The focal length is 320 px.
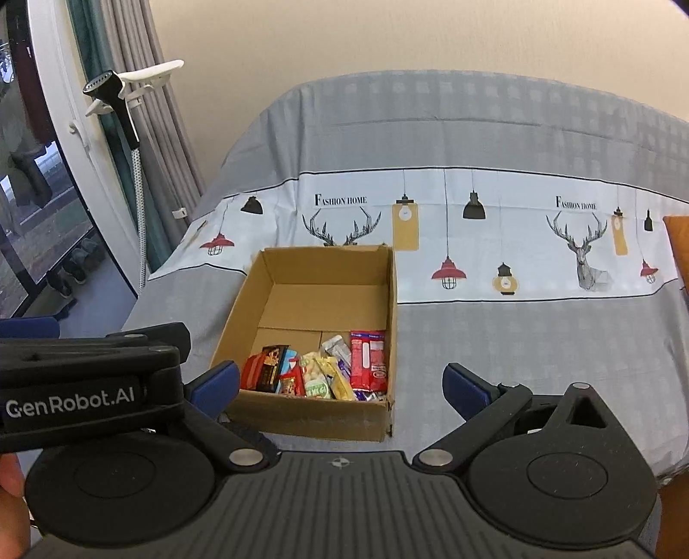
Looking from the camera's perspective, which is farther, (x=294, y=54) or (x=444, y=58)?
(x=294, y=54)

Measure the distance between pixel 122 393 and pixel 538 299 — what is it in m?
0.76

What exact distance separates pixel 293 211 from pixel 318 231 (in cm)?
8.2

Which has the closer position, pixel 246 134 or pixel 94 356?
pixel 94 356

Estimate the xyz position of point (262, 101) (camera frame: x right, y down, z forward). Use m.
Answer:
(-0.259, -0.608, 0.900)

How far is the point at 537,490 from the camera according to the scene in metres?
0.04

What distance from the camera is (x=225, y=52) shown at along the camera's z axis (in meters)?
0.79

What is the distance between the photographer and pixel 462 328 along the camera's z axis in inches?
24.46

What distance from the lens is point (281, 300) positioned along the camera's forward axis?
0.70m

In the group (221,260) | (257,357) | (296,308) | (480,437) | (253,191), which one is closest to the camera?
(480,437)

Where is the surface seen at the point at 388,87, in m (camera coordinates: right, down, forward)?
(0.117, -0.507, 0.693)

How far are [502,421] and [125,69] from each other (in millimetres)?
1227

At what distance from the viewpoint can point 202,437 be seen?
0.216 ft

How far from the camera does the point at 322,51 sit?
756 millimetres

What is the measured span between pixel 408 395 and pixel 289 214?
0.51 metres

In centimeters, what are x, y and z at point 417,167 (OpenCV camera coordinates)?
(17.8, -28.8, 71.2)

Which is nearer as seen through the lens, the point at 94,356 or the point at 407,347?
the point at 94,356

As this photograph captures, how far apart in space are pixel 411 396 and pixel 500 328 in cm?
23.9

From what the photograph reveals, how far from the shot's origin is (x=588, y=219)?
2.098 ft

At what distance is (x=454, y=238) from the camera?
707mm

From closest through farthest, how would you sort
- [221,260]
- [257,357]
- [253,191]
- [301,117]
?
[257,357], [221,260], [301,117], [253,191]

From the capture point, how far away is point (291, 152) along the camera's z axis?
2.550 feet

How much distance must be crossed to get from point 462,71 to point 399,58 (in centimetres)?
19.4
